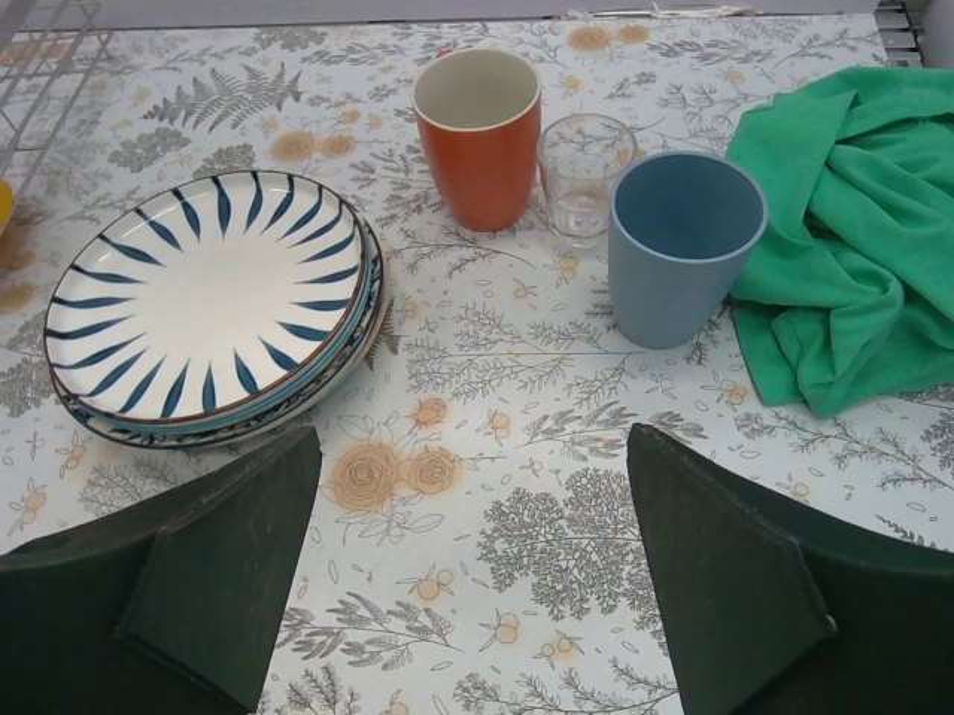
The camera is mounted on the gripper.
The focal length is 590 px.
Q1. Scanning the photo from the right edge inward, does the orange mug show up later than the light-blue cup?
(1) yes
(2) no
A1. 1

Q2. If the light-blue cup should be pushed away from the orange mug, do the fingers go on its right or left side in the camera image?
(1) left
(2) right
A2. 1

